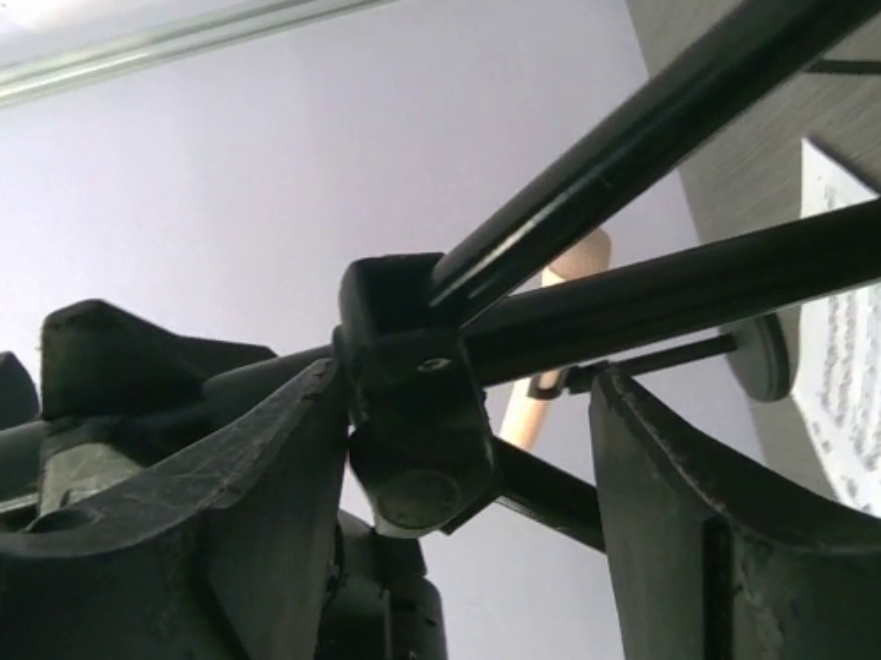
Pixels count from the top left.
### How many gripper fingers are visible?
Two gripper fingers are visible.

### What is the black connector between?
The black connector is between the two gripper fingers.

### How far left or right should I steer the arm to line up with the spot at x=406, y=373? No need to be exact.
Roughly 1 centimeter left.

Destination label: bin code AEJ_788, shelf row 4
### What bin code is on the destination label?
The bin code is AEJ_788.

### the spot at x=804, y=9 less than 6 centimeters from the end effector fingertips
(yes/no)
No.

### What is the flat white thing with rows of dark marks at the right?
A sheet of printed paper

